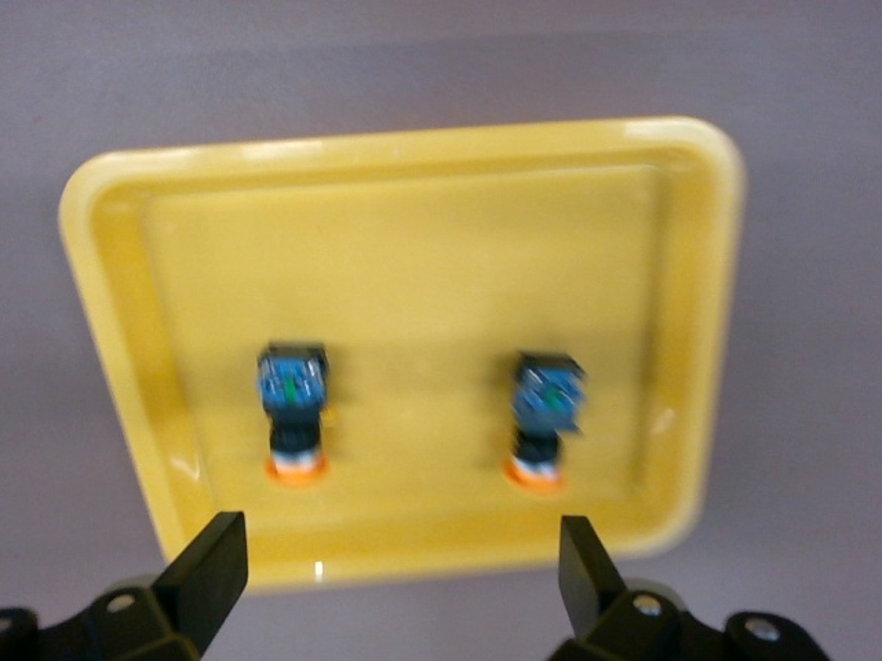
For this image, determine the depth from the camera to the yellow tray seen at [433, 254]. Roughly 29.6 centimetres from the viewpoint.
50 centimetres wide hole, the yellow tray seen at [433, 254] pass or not Yes
